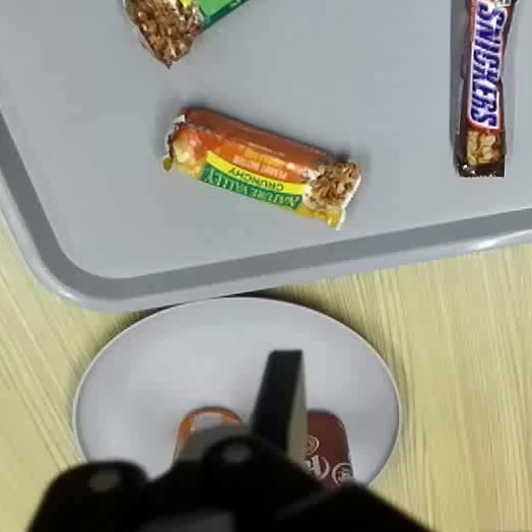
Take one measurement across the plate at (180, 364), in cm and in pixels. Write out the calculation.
Real span ≈ 24.8 cm
Edges: (79, 384), (397, 392)
Span in the image = √((397 − 79)² + (392 − 384)²) = 318 px
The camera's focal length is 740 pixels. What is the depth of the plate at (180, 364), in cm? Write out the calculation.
Distance from the camera = focal length × real span / span in the image = 740 × 24.8 / 318 = 57.7 cm
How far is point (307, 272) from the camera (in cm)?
53.1
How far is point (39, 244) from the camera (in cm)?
50.2
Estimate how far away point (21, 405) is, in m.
0.591
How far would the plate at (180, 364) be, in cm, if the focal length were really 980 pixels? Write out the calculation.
Distance from the camera = focal length × real span / span in the image = 980 × 24.8 / 318 = 76.4 cm
